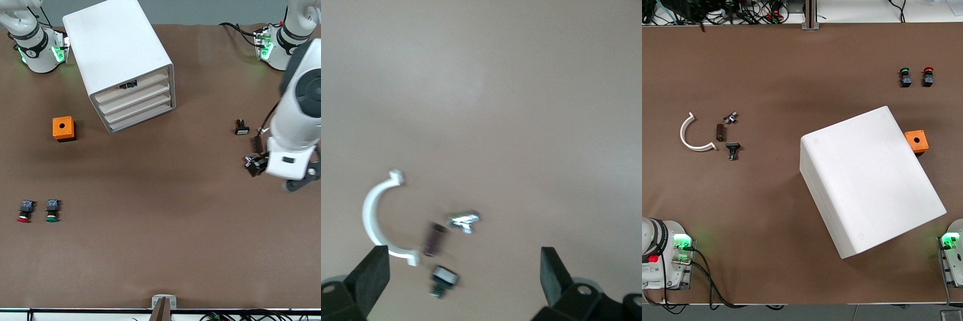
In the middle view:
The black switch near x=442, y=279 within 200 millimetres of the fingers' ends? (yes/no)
No
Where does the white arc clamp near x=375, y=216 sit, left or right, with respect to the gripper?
I'd say left.
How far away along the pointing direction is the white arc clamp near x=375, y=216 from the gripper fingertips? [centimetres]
Approx. 38.4 centimetres.
